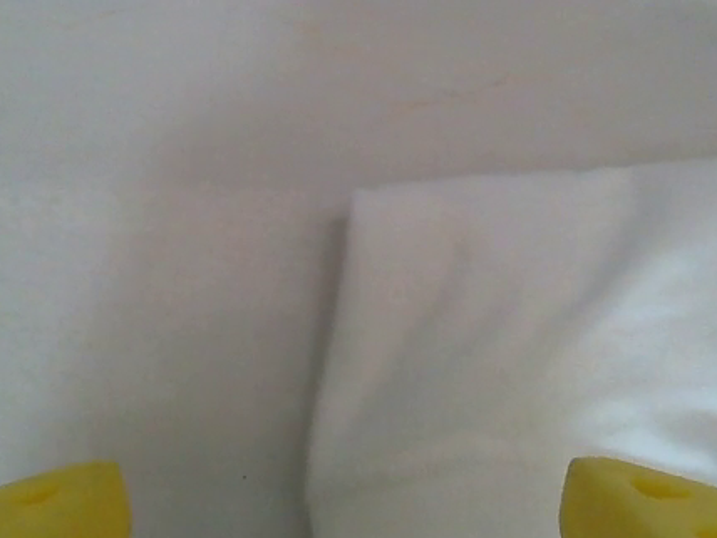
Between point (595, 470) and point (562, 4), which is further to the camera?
point (562, 4)

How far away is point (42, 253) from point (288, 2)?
0.085 m

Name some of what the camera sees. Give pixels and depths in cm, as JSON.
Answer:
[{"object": "shirt", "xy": [585, 351], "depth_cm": 16.3}]

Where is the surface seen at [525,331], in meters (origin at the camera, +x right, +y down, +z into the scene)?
(0.040, 0.015, 0.161)

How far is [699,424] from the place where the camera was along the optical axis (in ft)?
0.543

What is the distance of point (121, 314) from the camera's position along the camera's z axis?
14.5cm

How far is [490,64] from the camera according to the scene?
0.170 meters

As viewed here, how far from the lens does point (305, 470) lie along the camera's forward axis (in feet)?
0.485

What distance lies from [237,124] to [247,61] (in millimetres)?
17

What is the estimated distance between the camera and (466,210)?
6.41 inches

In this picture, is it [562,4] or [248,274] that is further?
[562,4]

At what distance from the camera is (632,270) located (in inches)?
6.63

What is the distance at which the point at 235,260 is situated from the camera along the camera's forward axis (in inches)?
5.94

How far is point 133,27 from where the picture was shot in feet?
0.504

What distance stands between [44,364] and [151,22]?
0.083 m

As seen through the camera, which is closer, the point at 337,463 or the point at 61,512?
the point at 61,512

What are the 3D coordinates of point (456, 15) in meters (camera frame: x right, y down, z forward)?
(0.025, -0.066, 0.170)

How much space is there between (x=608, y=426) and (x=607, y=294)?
3.2 cm
